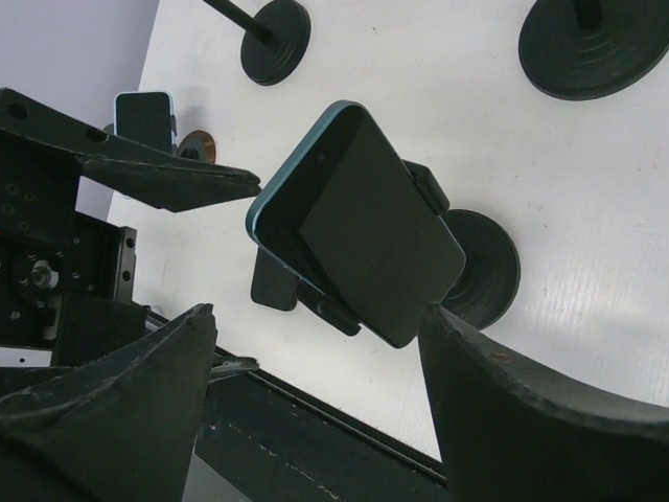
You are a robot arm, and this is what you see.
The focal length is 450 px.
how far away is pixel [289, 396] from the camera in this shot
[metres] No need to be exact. About 0.51 m.
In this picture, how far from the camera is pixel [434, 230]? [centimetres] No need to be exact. 25 cm.
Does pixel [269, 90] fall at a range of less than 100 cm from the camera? Yes
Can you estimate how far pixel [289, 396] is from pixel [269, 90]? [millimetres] I get 387 mm.
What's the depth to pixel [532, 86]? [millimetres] About 397 mm from the camera.
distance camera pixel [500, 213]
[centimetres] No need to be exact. 40 cm or so.
